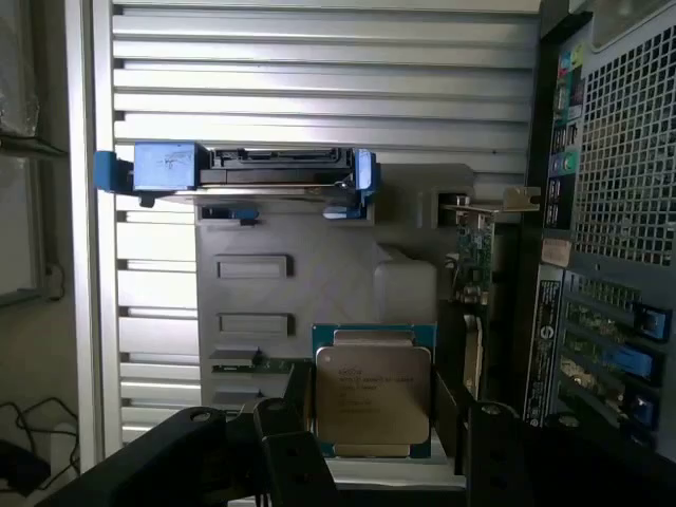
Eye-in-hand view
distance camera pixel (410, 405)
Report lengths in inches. Depth: 5.3 in.
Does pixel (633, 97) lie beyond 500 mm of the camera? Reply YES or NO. NO.
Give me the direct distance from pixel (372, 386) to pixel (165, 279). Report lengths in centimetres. I get 25.5 cm.
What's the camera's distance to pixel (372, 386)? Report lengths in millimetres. Pixel (372, 386) sits about 136 mm away.
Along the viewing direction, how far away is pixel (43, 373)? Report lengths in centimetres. Its depth is about 122.4 cm.
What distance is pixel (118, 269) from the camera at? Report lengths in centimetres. It's about 34.3 cm away.
